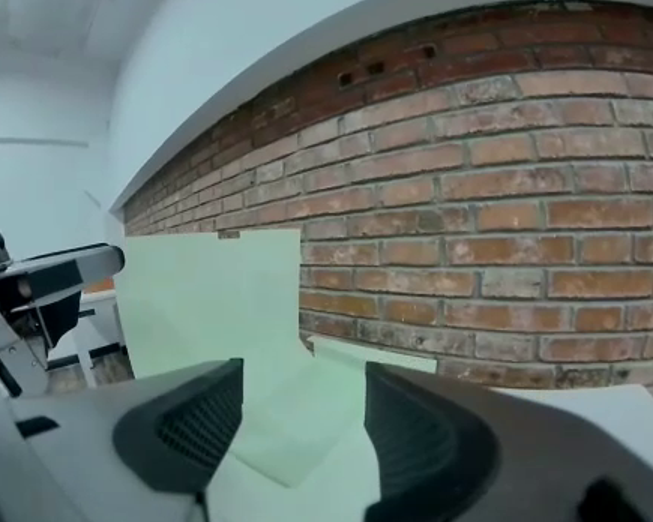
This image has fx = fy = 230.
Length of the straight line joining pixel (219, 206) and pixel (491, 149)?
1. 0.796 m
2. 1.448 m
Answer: 1
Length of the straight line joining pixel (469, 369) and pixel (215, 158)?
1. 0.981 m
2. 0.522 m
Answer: 1
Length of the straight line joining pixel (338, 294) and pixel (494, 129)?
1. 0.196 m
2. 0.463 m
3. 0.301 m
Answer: 2
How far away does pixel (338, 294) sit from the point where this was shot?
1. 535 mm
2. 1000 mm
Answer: 1
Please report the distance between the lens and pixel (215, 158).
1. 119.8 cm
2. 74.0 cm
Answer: 2
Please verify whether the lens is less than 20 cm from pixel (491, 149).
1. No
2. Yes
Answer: 1
